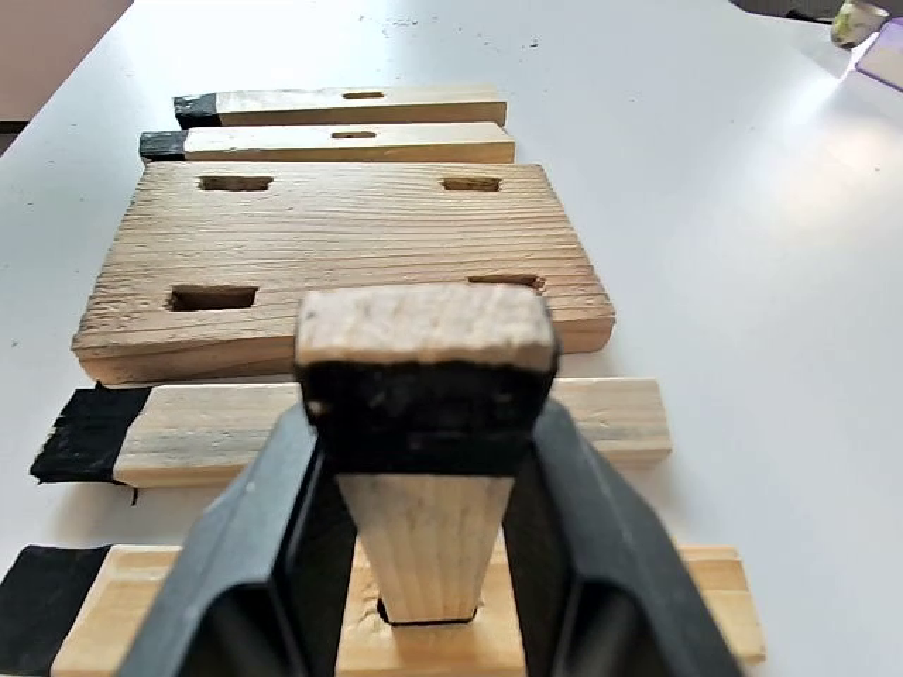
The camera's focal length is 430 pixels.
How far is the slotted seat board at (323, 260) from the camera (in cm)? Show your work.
Actual size ≈ 19.6 cm
Opposite edges: (99, 276), (578, 242)
Apparent size = √((578 - 99)² + (276 - 242)²) = 480 px
Distance from the camera = focal length × actual size / apparent size = 430 × 19.6 / 480 = 17.6 cm
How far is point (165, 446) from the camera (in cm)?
13.2
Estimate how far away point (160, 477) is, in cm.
13.0
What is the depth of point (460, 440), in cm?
6.5
